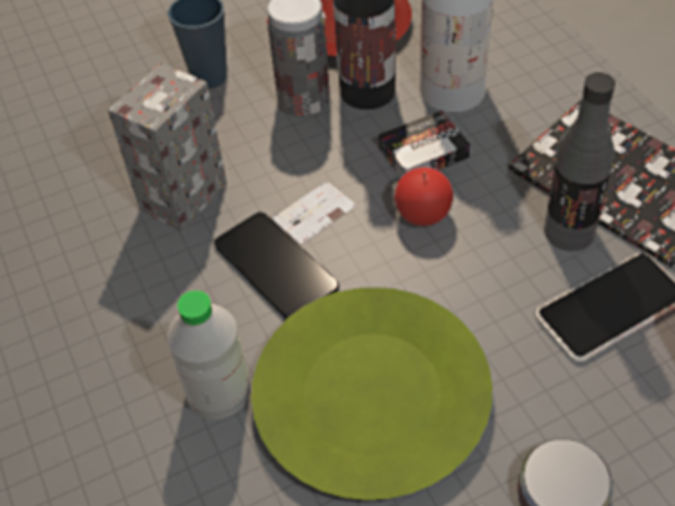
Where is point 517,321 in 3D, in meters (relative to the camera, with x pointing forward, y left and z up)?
(1.035, -0.194, -0.074)

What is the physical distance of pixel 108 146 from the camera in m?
1.23

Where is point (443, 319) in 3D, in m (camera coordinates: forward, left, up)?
(1.022, -0.113, -0.071)

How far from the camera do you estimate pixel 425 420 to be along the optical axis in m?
0.96

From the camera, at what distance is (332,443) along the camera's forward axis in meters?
0.95

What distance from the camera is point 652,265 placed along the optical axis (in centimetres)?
106.1

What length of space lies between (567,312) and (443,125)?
298 mm

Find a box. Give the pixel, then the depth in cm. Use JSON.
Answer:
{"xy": [170, 144], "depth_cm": 104.2}

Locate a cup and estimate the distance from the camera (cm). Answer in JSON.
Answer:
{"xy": [200, 40], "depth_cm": 121.5}

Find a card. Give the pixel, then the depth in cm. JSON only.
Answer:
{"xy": [314, 213], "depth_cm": 114.4}

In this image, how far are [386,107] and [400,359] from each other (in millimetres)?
388

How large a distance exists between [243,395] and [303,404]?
0.198ft

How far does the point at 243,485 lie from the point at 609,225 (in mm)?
503

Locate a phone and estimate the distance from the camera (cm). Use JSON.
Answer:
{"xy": [611, 307], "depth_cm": 103.0}

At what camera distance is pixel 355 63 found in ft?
3.91

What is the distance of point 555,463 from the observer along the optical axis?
894mm

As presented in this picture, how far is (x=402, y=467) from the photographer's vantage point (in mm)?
927

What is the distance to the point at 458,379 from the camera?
0.98 meters
